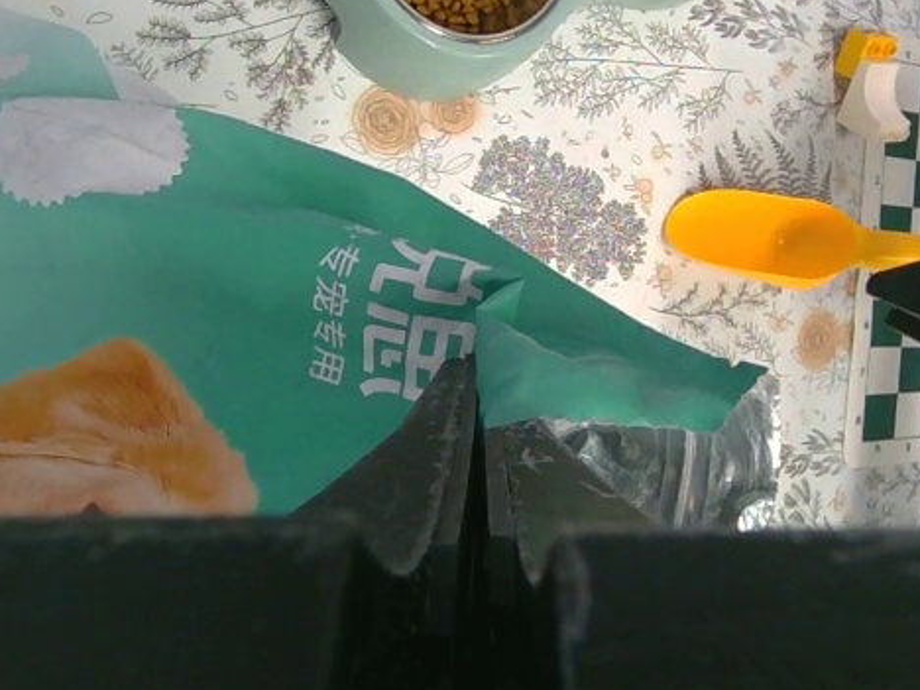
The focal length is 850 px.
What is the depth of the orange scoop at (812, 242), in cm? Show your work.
Real size: about 5.7 cm
Opposite edges: (800, 287), (823, 203)
Size in pixels = sqrt((823 - 800)^2 + (287 - 203)^2) = 87 px
Depth = focal length * real size / size in pixels = 850 * 5.7 / 87 = 55.7 cm
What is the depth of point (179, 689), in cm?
3.0
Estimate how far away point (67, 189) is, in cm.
19.4
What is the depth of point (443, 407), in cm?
11.4
